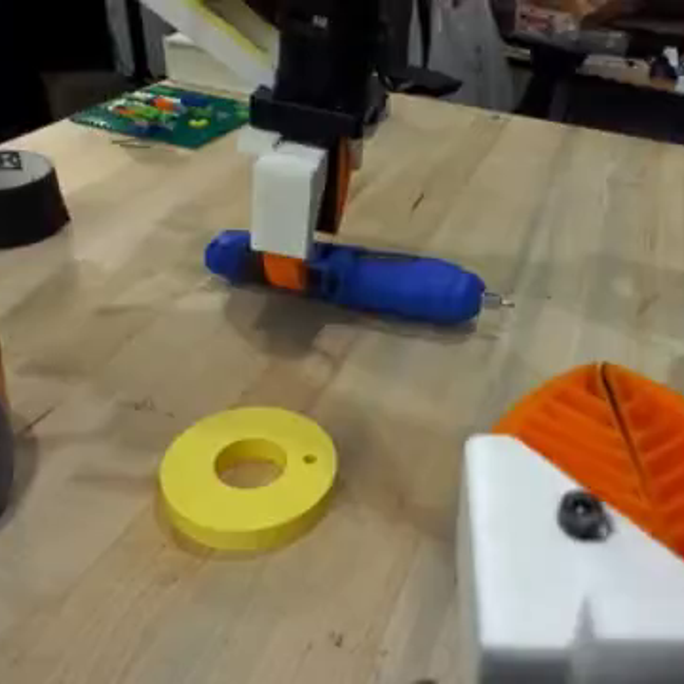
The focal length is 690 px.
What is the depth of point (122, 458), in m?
0.37
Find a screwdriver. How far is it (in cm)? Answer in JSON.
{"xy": [420, 287], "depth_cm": 48.2}
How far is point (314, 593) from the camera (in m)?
0.32
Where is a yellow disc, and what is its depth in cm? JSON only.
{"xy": [234, 519], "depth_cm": 32.8}
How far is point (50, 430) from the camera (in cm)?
38.5
